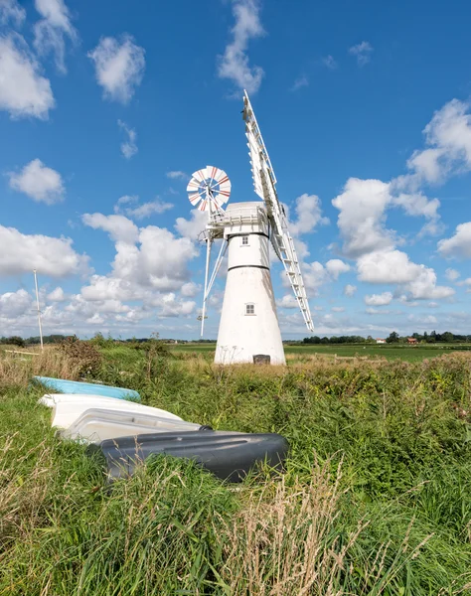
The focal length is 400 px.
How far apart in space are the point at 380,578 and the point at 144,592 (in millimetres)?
1460

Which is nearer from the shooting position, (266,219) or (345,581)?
(345,581)

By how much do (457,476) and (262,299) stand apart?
52.5 feet

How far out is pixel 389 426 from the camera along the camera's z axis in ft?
17.0

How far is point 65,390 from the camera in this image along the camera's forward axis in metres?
9.42

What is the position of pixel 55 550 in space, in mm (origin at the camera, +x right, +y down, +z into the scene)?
(-1201, 1684, 2668)

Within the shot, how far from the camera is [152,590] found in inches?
91.0

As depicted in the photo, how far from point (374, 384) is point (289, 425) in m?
4.09

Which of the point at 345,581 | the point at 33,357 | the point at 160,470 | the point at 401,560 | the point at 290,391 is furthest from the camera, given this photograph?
the point at 33,357

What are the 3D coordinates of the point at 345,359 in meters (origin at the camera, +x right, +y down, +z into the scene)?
(7.02, 3.91, 25.62)

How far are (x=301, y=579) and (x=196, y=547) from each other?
0.78 m

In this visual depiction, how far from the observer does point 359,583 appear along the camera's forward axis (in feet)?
7.51

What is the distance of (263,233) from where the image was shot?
21.3 metres

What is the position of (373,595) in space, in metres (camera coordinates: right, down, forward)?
(0.77, 1.67, 2.25)

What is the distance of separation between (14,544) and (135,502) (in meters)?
0.95

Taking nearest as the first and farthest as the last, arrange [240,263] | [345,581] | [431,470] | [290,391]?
1. [345,581]
2. [431,470]
3. [290,391]
4. [240,263]

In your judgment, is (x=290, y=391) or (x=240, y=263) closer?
(x=290, y=391)

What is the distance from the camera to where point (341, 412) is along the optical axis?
580 cm

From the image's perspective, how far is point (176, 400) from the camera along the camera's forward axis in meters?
9.48

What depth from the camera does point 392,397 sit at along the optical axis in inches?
265

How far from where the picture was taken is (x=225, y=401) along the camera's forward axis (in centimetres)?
848

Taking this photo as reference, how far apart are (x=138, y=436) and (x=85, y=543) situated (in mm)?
2158

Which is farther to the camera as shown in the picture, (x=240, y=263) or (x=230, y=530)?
(x=240, y=263)
